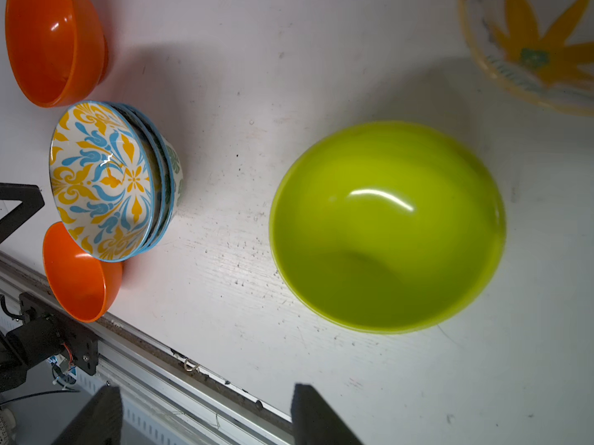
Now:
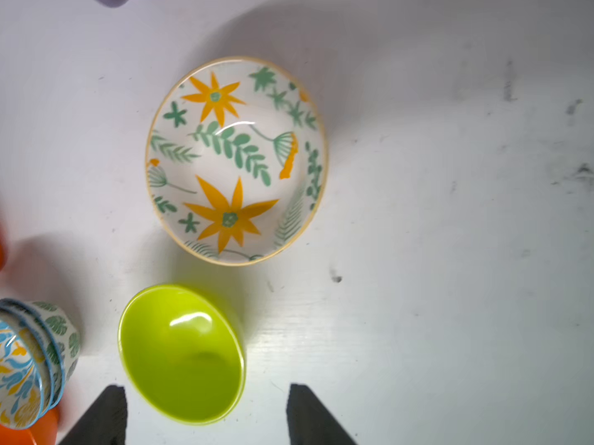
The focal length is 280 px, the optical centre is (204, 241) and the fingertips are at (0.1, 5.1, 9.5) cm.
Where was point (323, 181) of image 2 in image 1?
out of view
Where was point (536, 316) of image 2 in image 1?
out of view
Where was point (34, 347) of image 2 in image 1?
[153, 170]
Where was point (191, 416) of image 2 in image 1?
[331, 312]
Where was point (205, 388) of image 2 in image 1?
[359, 296]
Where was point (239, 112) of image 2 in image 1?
out of view
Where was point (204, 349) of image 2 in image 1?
[364, 251]
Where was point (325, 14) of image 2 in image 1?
out of view
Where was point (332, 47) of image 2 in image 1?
out of view
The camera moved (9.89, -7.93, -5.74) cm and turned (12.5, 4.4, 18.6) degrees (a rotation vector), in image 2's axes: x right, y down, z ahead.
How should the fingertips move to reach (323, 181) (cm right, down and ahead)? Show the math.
Same point in image 1: out of view, so can't triangulate
Estimated depth ~ 16.8 cm
Right of the camera ~ 7.1 cm
Down from the camera ~ -3.4 cm
From the fingertips = (right, down, depth) - fingertips = (7.1, -3.4, 16.8) - (0.1, 5.1, 9.5) = (7.0, -8.5, 7.3) cm
Is that point where the fingertips would close? no
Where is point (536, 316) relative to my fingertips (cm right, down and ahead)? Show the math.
Same point in image 1: out of view, so can't triangulate
Estimated depth ~ 17.8 cm
Right of the camera ~ 21.1 cm
Down from the camera ~ 4.5 cm
From the fingertips = (right, down, depth) - fingertips = (21.1, 4.5, 17.8) - (0.1, 5.1, 9.5) = (21.0, -0.6, 8.3) cm
Is that point where the fingertips would close? no
